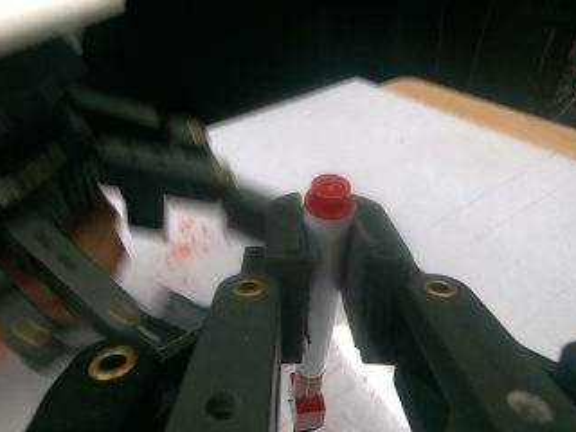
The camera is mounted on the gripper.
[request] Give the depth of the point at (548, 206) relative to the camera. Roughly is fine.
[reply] Estimated at 0.30 m.
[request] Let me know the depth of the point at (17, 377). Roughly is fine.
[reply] It's 0.22 m away.
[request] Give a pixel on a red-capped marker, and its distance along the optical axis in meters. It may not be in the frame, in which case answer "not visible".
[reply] (323, 261), 0.09 m
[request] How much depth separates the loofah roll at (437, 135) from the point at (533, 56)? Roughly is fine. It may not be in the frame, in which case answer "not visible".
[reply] not visible
